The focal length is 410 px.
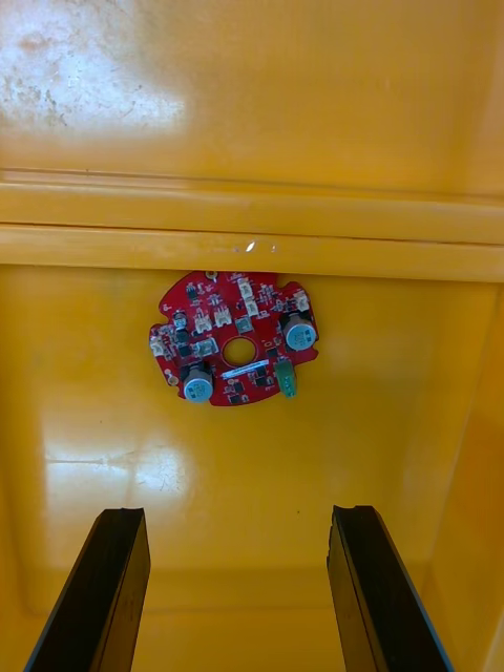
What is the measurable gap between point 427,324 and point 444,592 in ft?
0.660

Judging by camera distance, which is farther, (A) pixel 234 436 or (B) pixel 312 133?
(A) pixel 234 436

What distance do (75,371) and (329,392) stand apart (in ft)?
0.503

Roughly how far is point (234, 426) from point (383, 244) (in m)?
0.149

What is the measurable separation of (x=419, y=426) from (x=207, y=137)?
0.716 ft

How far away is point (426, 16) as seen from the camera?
0.196 m

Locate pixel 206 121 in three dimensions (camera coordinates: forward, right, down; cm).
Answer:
(20.5, -1.8, -10.2)

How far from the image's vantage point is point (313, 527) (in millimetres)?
290

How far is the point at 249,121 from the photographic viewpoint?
206 mm

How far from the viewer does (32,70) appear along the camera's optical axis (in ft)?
0.634

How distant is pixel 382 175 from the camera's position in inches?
8.59

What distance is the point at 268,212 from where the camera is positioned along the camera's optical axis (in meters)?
0.157

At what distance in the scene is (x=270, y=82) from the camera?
20.1cm

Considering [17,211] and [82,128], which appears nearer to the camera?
[17,211]

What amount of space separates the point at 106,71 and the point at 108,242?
3.88 inches

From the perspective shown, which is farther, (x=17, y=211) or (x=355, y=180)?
(x=355, y=180)

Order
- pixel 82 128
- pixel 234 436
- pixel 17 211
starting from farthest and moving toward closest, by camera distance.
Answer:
pixel 234 436, pixel 82 128, pixel 17 211

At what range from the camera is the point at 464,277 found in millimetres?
170

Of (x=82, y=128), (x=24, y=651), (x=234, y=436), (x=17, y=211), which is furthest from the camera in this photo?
(x=24, y=651)

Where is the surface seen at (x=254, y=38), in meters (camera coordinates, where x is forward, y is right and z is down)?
(0.195, 0.006, -0.137)

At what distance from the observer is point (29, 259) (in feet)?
0.521

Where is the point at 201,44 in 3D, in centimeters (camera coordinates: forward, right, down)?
(19.4, -2.0, -13.4)

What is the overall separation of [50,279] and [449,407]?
0.835ft
